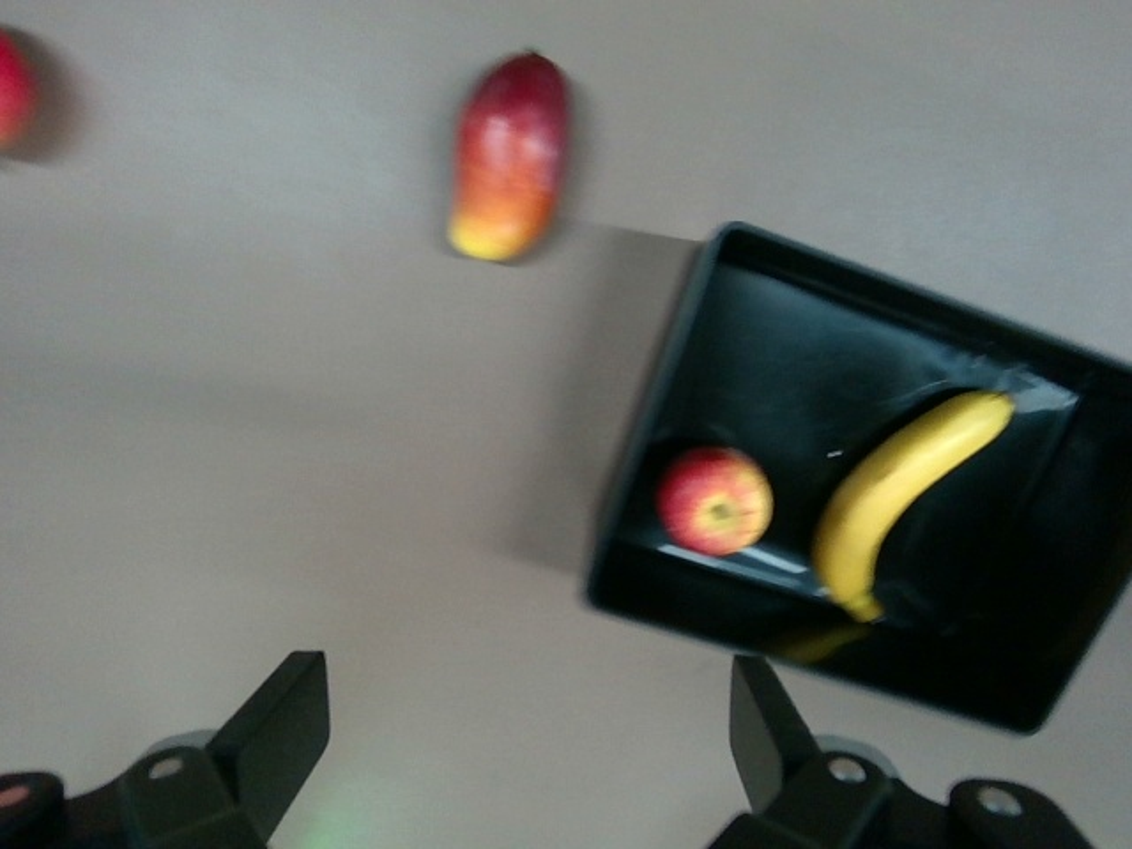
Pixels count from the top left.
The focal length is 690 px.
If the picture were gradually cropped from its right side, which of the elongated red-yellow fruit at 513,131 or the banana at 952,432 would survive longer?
The elongated red-yellow fruit.
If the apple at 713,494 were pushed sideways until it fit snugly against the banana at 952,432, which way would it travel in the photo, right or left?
Right.
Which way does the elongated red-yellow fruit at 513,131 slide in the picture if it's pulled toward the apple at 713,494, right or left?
Right.
